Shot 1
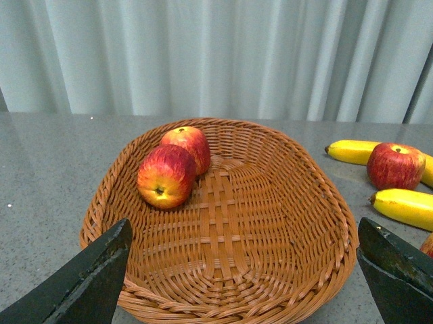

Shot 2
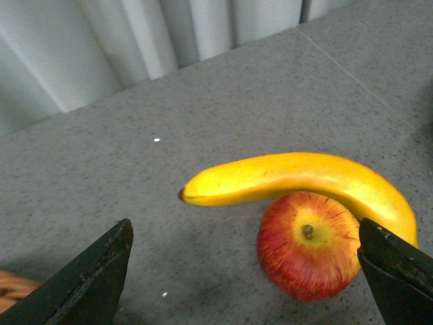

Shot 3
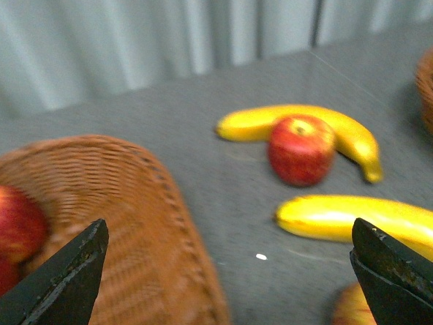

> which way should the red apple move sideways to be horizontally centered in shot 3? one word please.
right
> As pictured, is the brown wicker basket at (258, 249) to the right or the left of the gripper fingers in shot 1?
right
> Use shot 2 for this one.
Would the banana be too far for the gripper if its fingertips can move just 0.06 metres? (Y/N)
Y
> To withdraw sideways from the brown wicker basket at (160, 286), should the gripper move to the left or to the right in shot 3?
right
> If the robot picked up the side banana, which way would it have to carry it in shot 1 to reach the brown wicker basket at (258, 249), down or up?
down
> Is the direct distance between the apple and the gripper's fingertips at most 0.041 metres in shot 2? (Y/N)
N
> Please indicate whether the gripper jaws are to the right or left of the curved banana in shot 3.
left
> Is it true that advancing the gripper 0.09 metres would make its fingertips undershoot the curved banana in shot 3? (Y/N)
Y
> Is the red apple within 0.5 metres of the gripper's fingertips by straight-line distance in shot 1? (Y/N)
Y
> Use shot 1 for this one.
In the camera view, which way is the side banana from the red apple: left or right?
right
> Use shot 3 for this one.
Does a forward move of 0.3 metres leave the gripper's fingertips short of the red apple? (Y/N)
N
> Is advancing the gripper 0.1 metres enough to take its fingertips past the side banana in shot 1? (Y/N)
N
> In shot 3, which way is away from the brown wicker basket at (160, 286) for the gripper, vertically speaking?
up
